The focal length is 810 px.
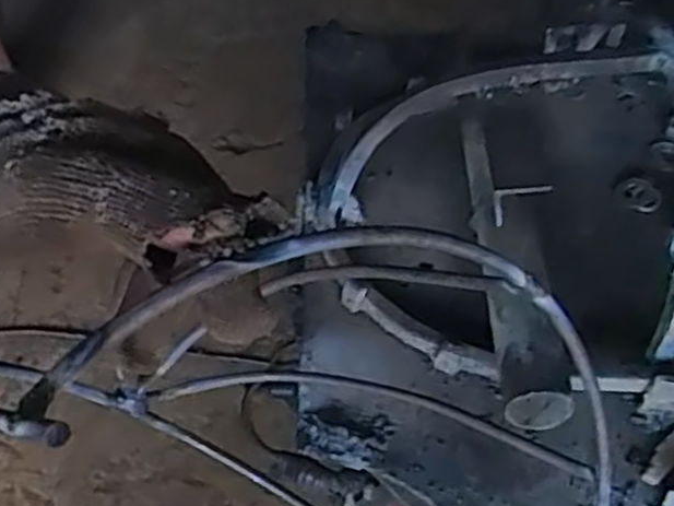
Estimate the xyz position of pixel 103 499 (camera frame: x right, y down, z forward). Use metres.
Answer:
(-0.357, 0.378, 1.257)

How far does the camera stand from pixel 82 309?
1463mm

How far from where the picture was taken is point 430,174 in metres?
0.505

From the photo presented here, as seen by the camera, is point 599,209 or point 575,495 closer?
point 575,495

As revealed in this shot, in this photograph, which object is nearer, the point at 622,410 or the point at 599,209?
the point at 622,410

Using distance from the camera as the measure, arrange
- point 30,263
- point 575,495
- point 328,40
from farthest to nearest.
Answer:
point 328,40 → point 575,495 → point 30,263

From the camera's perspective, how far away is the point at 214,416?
4.351ft

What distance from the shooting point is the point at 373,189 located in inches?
19.68

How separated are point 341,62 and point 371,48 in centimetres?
2.5

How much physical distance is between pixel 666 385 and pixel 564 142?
219mm

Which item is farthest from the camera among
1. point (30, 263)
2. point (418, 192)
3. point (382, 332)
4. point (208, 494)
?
point (208, 494)

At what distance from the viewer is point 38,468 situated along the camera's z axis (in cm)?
127.3

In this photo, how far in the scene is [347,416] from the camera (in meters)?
0.394

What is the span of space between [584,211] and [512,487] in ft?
0.676

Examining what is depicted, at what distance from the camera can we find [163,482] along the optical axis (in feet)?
4.165

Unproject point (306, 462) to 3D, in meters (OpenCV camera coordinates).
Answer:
(-0.034, 0.237, 0.918)

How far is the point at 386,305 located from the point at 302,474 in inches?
21.10

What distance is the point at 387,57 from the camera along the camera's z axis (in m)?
0.580

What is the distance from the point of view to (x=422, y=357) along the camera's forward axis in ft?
1.379

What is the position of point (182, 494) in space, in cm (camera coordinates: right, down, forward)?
(-23.7, 37.2, 126.0)

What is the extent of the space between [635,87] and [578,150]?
0.081 meters

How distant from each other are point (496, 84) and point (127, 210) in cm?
25.9
